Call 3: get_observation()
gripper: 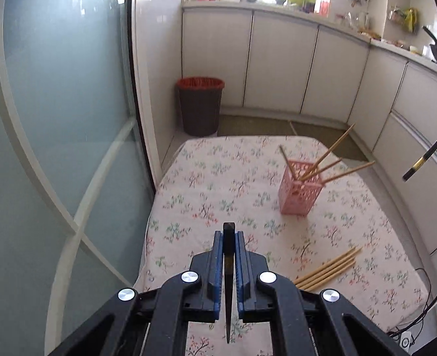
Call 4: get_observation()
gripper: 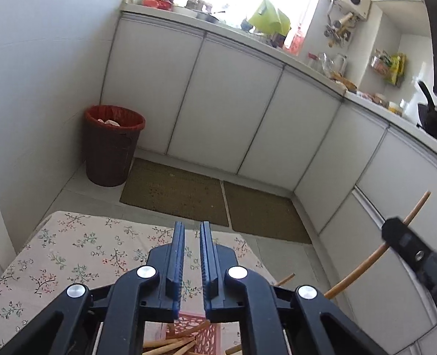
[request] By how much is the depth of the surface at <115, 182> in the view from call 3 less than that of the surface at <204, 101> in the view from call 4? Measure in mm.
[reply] 723 millimetres.
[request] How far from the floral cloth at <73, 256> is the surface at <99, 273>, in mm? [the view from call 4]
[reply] 64 millimetres.
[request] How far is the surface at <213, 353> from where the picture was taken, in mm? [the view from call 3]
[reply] 225 millimetres.
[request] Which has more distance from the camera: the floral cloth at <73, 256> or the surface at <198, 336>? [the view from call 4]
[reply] The floral cloth at <73, 256>.
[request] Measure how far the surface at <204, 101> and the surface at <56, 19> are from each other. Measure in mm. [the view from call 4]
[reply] 755 millimetres.
